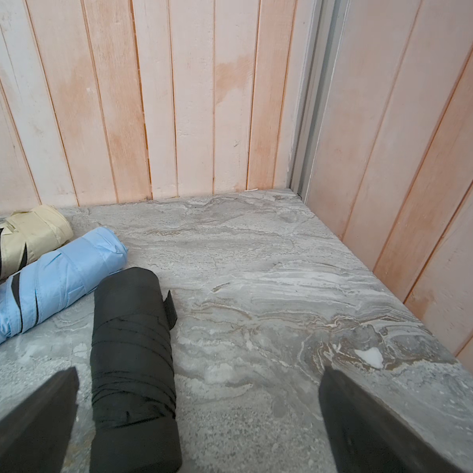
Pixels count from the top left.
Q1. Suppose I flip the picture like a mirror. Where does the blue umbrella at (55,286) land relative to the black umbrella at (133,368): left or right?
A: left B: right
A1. B

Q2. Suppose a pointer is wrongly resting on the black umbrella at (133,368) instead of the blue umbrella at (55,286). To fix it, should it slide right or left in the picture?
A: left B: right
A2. A

